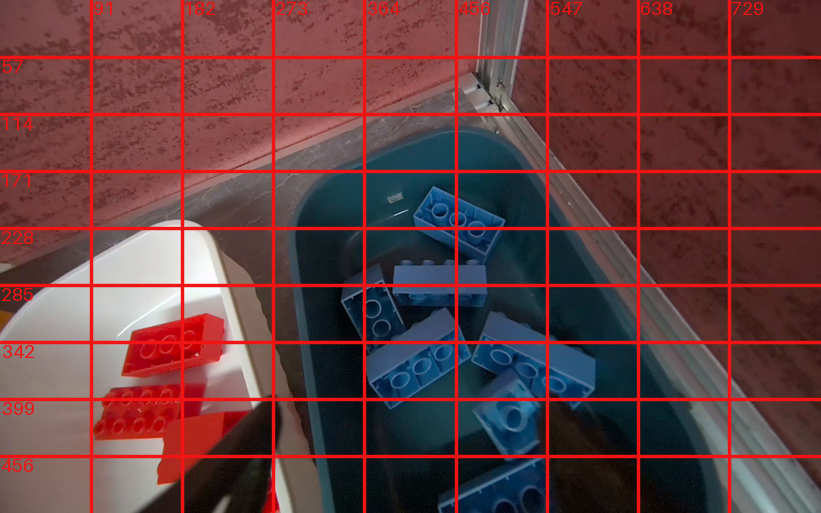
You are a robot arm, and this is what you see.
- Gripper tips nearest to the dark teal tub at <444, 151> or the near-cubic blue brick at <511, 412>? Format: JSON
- {"estimate": "near-cubic blue brick"}
